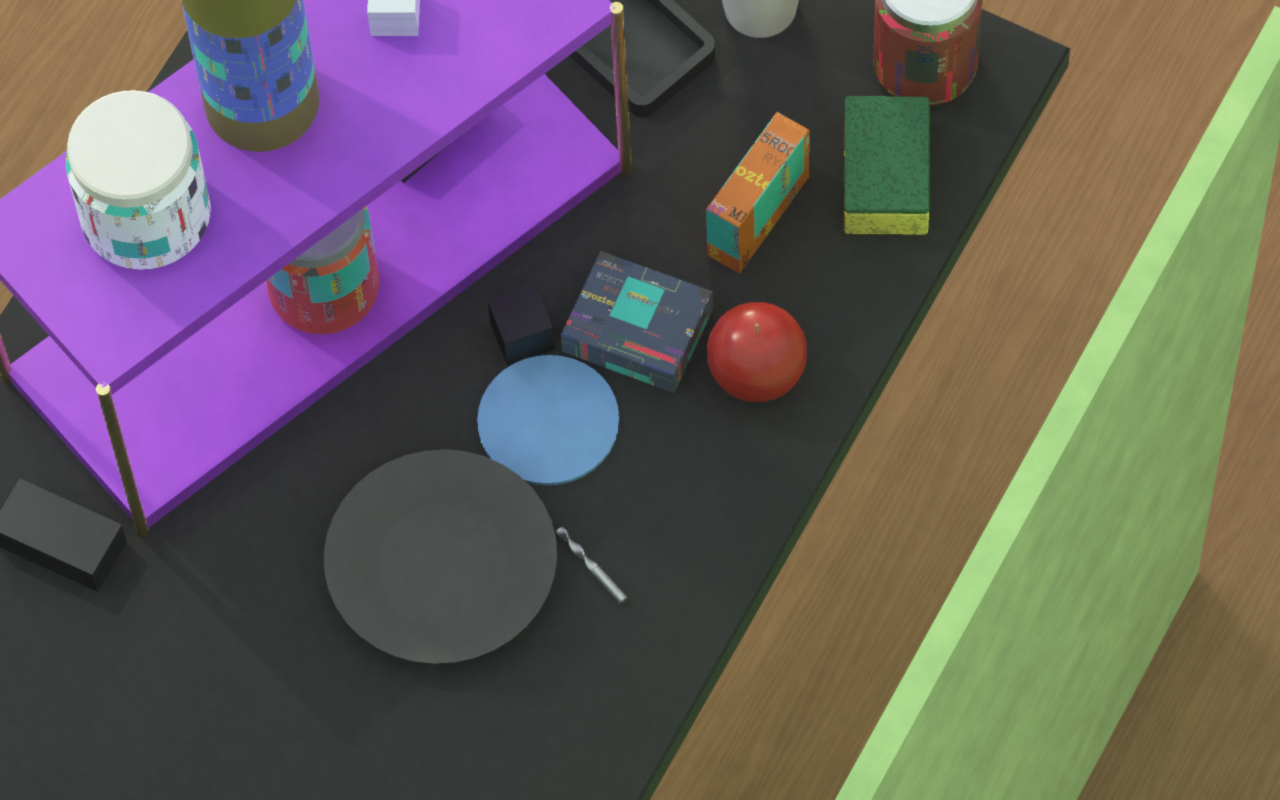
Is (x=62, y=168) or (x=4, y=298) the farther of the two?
(x=4, y=298)

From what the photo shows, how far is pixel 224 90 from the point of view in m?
3.246

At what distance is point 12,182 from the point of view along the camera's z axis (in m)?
4.453

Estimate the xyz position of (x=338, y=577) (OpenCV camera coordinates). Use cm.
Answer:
(-20.3, 11.9, 341.0)

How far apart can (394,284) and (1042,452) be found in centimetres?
49.7

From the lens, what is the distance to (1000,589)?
3.297 meters

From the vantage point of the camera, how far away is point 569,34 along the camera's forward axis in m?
3.346

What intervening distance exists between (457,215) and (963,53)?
36.9cm

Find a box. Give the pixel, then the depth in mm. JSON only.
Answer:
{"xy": [637, 321], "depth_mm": 3474}

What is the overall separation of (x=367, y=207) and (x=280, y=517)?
23.6 centimetres

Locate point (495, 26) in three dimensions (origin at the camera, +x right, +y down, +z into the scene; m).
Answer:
(-0.096, -0.247, 3.350)

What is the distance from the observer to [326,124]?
332.2cm

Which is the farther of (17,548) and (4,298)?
(4,298)

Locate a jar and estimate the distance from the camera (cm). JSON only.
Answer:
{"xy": [137, 180], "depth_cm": 319.5}

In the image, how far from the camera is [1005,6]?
450.5 centimetres

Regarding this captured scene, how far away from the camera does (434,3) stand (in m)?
3.359

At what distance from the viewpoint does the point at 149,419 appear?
136.42 inches

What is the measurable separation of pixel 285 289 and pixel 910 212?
1.428 ft
